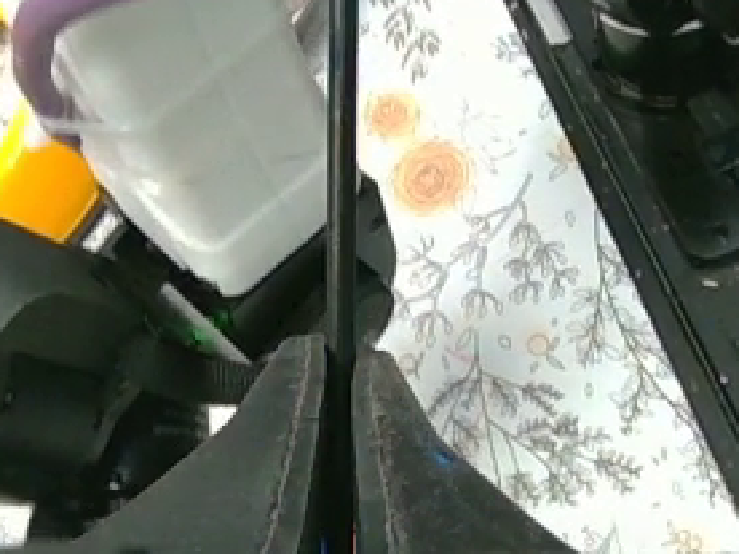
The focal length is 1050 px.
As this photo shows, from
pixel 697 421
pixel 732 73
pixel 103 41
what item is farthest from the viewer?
pixel 732 73

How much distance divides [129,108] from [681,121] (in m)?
0.29

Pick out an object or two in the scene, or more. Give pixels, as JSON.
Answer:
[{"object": "thin black pole", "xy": [341, 73]}]

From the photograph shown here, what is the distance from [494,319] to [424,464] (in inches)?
13.66

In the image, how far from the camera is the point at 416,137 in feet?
1.61

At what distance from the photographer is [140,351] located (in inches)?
11.09

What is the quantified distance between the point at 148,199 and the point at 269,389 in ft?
0.48

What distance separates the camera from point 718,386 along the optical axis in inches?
16.01

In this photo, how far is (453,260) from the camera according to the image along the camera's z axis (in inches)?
18.09

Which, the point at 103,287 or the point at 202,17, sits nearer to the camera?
the point at 202,17

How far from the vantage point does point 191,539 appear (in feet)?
0.26

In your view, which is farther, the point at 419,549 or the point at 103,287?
the point at 103,287

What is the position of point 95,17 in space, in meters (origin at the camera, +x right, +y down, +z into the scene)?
(-0.055, -0.052, 0.209)

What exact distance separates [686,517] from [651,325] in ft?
0.25

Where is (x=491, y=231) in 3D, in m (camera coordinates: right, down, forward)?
(0.053, -0.020, 0.460)

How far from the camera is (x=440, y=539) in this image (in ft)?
0.27

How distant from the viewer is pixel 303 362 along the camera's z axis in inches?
5.27

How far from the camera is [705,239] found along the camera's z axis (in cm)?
42.6
